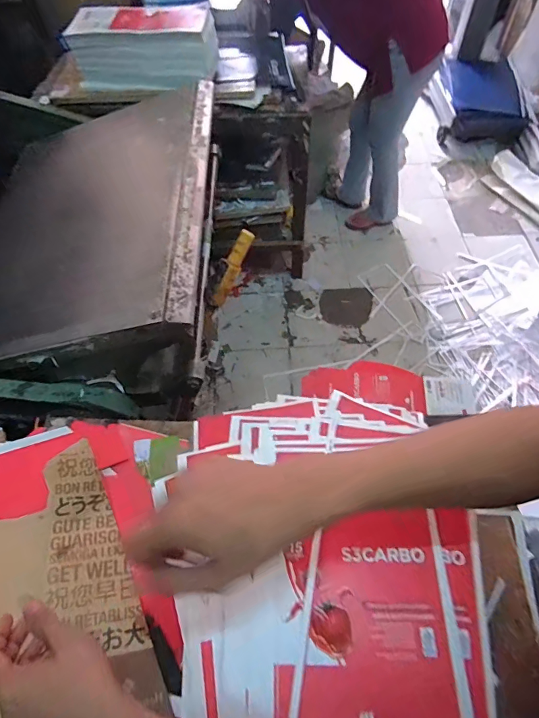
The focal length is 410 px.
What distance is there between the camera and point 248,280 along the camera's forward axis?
1.968 meters

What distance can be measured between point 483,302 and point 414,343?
43.2 centimetres

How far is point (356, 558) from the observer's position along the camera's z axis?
389mm

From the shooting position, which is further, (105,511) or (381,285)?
(381,285)

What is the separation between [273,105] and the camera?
1.393 metres

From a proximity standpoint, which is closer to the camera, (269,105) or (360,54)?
(269,105)

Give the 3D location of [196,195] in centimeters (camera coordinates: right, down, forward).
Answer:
(-15.5, -34.5, 85.5)

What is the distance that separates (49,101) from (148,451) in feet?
4.554

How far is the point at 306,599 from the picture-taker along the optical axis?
374 mm

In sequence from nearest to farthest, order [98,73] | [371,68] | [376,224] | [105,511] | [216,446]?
[216,446], [105,511], [98,73], [371,68], [376,224]

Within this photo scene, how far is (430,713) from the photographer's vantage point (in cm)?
33.8

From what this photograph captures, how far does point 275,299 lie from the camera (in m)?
1.886

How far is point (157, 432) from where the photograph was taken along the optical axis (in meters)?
0.678

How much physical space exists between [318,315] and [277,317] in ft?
0.610

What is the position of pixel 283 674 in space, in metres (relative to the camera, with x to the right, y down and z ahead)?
(0.012, 0.271, 0.349)

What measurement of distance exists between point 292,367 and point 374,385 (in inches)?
29.21

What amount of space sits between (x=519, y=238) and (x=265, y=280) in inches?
52.96

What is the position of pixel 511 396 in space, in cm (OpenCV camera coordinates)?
(97.3, 15.0, 163.0)

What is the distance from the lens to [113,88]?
136.6 cm

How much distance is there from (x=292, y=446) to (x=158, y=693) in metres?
0.324

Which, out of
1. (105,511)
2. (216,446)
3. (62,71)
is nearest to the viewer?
(216,446)

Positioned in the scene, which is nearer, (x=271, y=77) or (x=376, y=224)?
(x=271, y=77)

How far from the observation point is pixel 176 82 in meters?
1.314
